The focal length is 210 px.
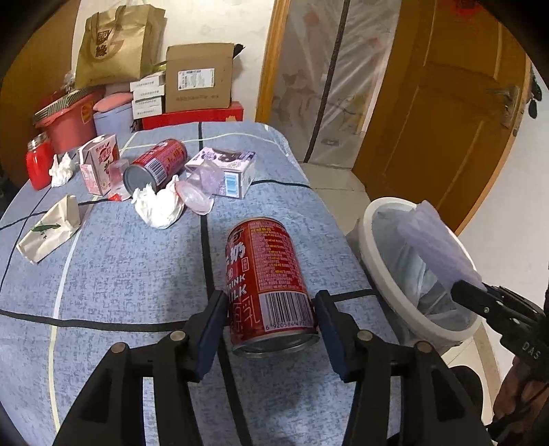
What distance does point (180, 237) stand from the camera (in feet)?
0.615

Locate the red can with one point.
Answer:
[268,284]

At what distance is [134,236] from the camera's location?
179mm

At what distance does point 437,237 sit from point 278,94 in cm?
124.4

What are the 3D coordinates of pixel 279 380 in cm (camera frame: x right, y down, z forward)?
(0.5, 9.2, 11.6)

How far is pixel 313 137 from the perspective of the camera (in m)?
1.296

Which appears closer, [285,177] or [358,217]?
[285,177]

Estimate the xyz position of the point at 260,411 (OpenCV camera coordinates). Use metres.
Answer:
(-0.007, 0.107, 0.100)

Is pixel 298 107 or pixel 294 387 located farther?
pixel 298 107

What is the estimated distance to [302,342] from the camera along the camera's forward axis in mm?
111

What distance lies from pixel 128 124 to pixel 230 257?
820 millimetres

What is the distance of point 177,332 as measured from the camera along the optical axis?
0.252 ft

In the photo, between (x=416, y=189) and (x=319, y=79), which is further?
(x=319, y=79)

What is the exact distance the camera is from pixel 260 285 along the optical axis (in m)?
0.111

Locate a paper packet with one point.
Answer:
(48, 231)

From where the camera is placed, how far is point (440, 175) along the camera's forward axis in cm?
64.1

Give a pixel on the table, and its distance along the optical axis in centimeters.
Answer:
[120,274], 14.8 centimeters

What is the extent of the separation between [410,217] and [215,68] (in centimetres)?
77.3

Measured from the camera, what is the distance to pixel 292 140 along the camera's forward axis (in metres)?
1.295

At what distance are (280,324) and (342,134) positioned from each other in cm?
152.2
